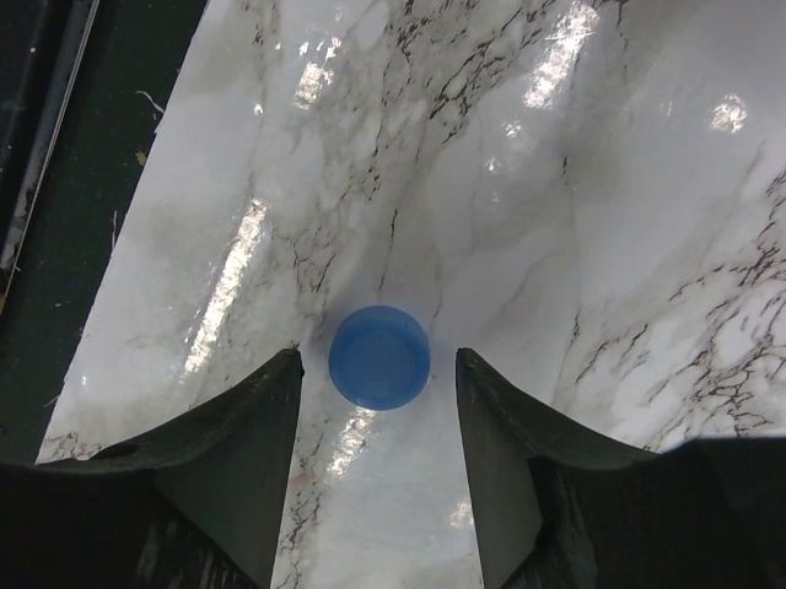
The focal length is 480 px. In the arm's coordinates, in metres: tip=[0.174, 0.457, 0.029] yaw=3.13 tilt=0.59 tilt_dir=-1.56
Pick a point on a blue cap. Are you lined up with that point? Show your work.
Blue cap: at (381, 352)
Where the gripper would land: (376, 359)
Offset right in the image: about 0.002 m
Offset up in the image: about 0.002 m
Image right, in the arm's axes = (cos(yaw), sin(yaw)) = (cos(3.13), sin(3.13)) = (-1.000, 0.012)
Image up, in the arm's axes = (-sin(yaw), cos(yaw)) = (-0.012, -1.000)
Move = offset right * image right + offset up * image up = 0.002 * (-1.000, 0.012) + 0.002 * (-0.012, -1.000) = (-0.002, -0.002) m
Goal = tip + move = (0.174, 0.457) + (-0.002, -0.002) = (0.172, 0.455) m
Distance to move = sqrt((-0.002)^2 + (-0.002)^2) = 0.003 m
Lined up (within 0.02 m)? 0.003 < 0.02, so yes
